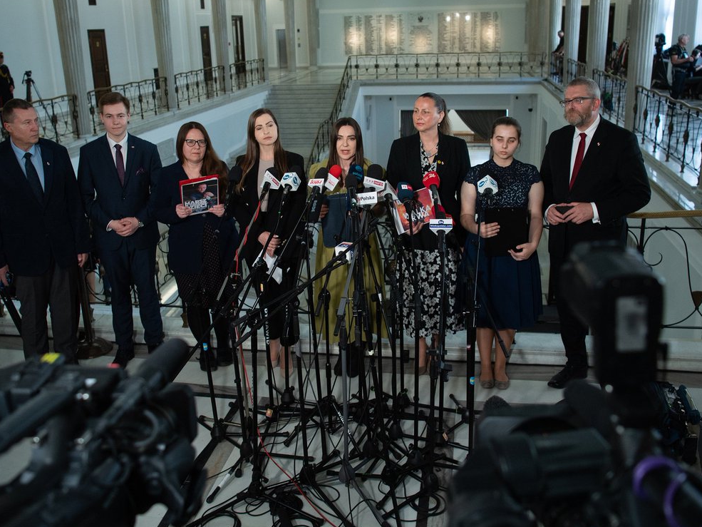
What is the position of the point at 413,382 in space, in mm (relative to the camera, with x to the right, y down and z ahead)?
(376, 716, 4092)

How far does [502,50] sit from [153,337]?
24336 millimetres

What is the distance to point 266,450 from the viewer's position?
345 centimetres

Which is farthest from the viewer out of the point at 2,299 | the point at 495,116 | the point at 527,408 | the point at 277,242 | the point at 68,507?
the point at 495,116

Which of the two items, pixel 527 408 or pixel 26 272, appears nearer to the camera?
pixel 527 408

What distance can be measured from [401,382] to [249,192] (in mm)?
1345

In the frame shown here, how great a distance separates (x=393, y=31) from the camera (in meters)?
26.5

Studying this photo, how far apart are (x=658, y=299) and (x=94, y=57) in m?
19.0

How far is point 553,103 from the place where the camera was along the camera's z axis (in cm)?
1632

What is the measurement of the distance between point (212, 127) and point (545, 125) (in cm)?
873

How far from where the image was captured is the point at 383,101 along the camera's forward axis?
21061 millimetres

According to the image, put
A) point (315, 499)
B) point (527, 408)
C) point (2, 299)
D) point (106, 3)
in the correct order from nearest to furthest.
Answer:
point (527, 408) < point (315, 499) < point (2, 299) < point (106, 3)

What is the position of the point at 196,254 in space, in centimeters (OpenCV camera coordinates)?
(-94, -5, 409)

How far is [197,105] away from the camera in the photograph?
55.0 feet

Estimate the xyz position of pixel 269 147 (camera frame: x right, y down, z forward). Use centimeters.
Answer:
(-45, -65, 378)

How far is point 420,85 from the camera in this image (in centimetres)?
1944

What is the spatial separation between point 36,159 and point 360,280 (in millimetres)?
2200

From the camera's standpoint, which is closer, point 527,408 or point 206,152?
point 527,408

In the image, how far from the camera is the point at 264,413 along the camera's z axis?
149 inches

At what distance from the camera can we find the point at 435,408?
3.78m

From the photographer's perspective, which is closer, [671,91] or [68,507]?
[68,507]

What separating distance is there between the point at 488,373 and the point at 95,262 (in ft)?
10.5

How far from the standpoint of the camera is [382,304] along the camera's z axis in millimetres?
3541
